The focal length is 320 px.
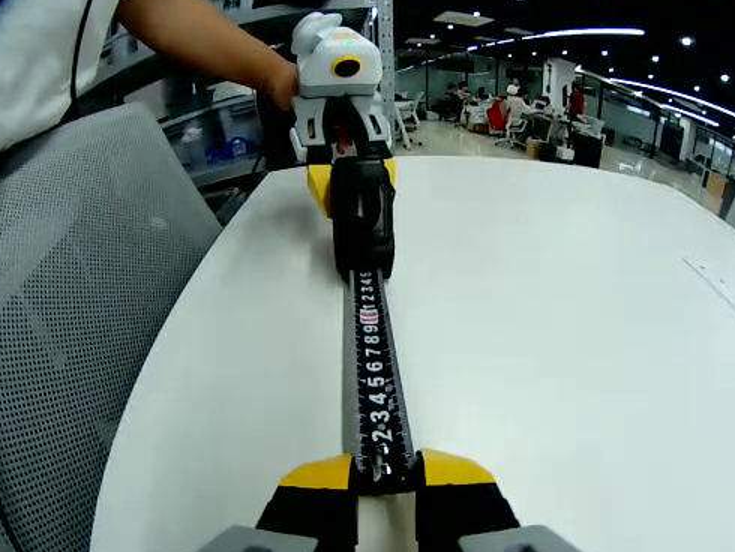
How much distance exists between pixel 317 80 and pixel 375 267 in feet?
0.61

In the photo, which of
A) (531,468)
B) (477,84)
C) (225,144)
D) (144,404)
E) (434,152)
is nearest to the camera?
(531,468)

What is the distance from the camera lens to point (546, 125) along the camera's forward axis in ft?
11.51

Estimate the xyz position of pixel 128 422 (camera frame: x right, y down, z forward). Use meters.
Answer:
(-0.150, 0.084, 0.138)

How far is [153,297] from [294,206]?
219 mm

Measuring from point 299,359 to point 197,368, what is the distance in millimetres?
70

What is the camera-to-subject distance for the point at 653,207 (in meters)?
0.42

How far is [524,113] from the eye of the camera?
12.247 feet

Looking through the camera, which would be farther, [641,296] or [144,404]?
[641,296]

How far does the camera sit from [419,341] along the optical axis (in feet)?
0.61

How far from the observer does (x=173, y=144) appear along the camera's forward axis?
3.729 ft

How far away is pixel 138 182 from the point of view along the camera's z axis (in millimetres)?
239

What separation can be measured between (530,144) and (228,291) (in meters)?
4.37

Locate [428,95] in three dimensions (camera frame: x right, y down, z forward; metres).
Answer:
(1.090, -3.498, 5.294)

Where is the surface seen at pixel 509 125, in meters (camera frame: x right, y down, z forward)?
(2.025, -2.276, 3.957)

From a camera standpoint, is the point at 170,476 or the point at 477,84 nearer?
the point at 170,476

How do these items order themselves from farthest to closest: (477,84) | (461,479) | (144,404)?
(477,84) → (144,404) → (461,479)

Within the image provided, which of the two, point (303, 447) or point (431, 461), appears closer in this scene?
point (431, 461)

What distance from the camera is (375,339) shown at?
173 millimetres

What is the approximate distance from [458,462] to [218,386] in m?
0.14

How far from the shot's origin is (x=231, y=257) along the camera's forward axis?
298 mm

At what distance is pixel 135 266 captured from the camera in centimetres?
22.3

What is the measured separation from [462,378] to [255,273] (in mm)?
192
